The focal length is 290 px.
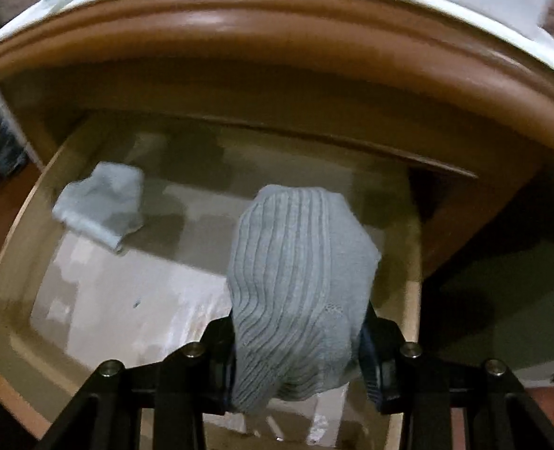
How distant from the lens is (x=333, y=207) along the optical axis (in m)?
0.102

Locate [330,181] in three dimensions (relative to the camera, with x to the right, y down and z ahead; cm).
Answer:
(4.8, -3.9, 25.6)

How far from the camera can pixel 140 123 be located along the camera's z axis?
28.6 centimetres

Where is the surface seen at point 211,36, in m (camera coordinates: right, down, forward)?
(-0.026, -0.069, 0.089)

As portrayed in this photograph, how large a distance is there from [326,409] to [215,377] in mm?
131

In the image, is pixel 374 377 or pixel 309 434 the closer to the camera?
pixel 374 377

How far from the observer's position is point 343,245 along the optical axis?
3.83 inches

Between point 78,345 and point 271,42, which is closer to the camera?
point 271,42

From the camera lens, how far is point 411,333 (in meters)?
0.139

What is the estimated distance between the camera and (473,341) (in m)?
0.240

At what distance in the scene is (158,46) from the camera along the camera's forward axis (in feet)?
0.314

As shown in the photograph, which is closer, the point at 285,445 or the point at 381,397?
the point at 381,397

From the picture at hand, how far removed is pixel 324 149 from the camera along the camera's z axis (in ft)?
0.891

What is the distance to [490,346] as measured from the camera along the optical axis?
210 mm

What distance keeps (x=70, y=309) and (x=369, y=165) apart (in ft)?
0.984

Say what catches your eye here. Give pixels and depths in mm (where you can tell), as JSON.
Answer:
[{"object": "open drawer", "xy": [0, 278]}, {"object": "ribbed grey underwear", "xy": [300, 292], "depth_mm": 90}]

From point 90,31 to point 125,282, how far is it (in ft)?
0.583

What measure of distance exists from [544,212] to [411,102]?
208mm
